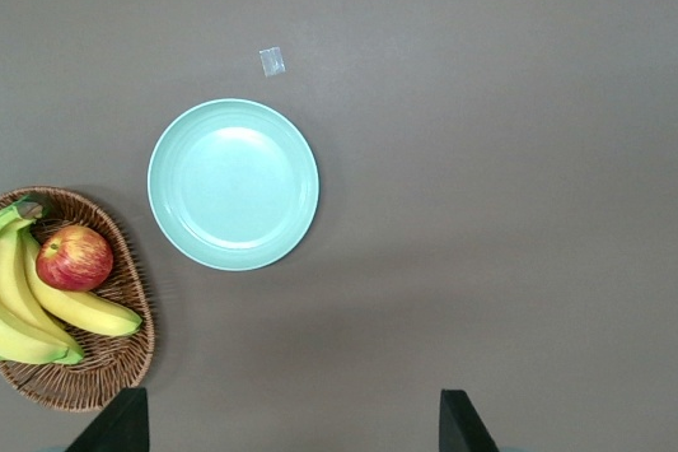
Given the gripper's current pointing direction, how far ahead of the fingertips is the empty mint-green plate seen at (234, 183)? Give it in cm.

42.6

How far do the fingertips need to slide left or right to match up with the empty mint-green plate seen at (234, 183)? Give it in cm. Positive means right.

-10.0

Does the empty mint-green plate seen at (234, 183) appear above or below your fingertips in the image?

above

